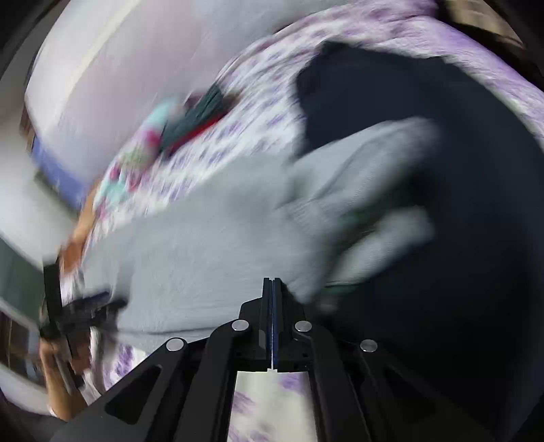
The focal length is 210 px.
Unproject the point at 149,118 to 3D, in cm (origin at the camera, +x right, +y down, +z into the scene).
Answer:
(-49.3, -45.1, 64.5)

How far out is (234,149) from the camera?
0.330 m

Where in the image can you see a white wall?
[102, 85]

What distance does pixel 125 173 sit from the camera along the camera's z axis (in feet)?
1.678

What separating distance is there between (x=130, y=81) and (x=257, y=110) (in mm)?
722

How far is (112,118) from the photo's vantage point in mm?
696

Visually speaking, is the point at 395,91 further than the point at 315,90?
No

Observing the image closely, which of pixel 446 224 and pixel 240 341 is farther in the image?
pixel 446 224

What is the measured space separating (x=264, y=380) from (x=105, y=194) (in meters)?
0.823

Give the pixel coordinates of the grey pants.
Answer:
(221,245)

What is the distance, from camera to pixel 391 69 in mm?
191

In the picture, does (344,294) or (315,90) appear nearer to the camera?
(344,294)

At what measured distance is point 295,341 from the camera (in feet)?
0.247

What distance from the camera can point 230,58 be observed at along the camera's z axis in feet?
1.827

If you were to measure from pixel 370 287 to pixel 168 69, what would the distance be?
95.1 centimetres

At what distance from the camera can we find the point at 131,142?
1.828 feet

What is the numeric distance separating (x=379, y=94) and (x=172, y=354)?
289mm

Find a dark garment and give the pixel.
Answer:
(424, 254)

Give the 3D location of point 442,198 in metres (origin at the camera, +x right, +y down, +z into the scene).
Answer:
(0.114, -0.022, 0.106)

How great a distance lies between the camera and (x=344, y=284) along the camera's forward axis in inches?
5.07
